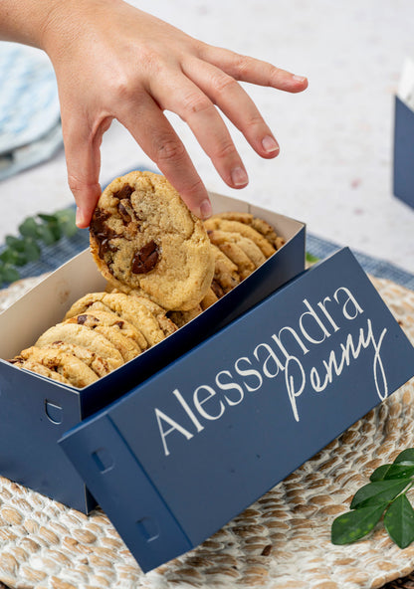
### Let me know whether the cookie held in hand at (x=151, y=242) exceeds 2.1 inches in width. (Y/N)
Y.

